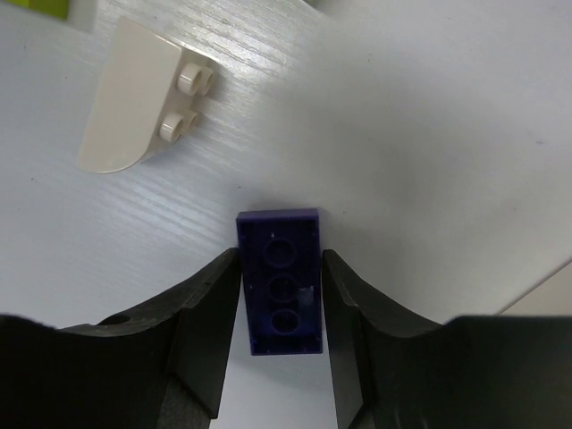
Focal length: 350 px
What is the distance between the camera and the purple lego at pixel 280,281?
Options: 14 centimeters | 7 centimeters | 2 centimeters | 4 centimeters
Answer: 14 centimeters
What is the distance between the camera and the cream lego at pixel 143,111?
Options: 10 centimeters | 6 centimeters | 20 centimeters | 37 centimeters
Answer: 10 centimeters
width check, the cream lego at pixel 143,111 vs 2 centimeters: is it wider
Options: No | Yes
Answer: Yes
